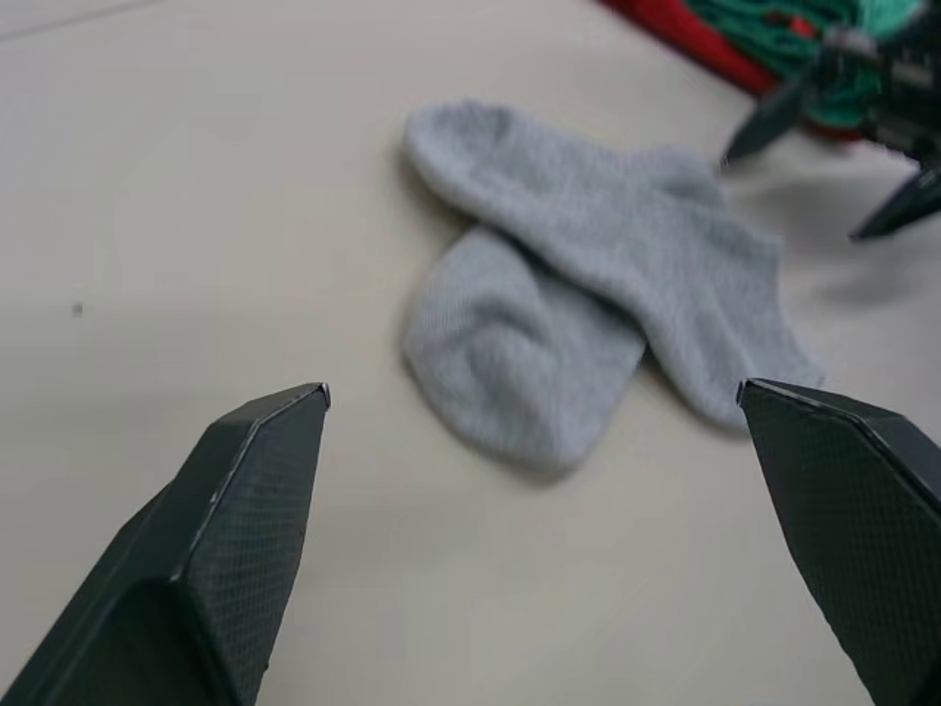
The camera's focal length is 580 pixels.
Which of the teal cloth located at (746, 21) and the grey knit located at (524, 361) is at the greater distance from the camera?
That's the teal cloth.
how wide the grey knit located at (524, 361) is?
6.9 centimetres
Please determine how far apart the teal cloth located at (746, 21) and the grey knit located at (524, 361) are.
Roughly 33.2 centimetres.
